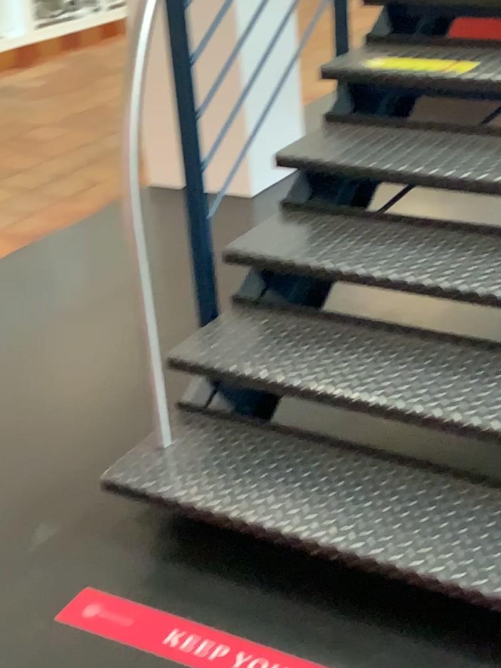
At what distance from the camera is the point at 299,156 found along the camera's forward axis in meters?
2.81

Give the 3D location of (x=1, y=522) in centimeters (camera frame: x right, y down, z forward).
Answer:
(-59, 45, 252)

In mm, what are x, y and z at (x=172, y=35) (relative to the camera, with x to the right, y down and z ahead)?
(-164, -632, 2180)

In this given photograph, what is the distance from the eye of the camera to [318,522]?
214 cm

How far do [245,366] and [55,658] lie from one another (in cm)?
73

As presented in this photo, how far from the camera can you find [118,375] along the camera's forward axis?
3.15 m

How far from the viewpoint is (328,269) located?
258 centimetres

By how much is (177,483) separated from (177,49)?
96cm

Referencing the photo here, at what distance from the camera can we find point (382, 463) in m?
2.34

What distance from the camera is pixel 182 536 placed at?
7.91ft

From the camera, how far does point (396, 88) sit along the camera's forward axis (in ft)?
9.46

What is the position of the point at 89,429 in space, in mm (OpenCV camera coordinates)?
(-441, 262, 2882)

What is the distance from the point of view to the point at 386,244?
2.56m

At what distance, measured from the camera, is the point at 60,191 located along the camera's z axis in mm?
4758

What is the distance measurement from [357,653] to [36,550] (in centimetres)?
81
